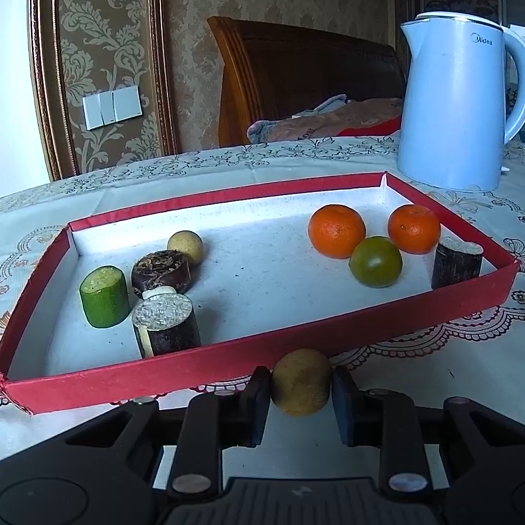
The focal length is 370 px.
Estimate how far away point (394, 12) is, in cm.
213.4
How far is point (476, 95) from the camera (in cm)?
36.9
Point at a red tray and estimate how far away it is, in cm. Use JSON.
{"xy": [255, 353], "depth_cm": 17.3}
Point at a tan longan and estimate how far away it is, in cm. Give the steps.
Location: (302, 381)
Edge pixels: (299, 417), (303, 348)
Size in pixels = sqrt((303 - 299)**2 + (417 - 348)**2) = 69 px
Real size ~ 2.9 cm
Distance from the camera = focal length * real size / size in pixels = 370 * 2.9 / 69 = 15.6 cm
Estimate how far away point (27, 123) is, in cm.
62.3
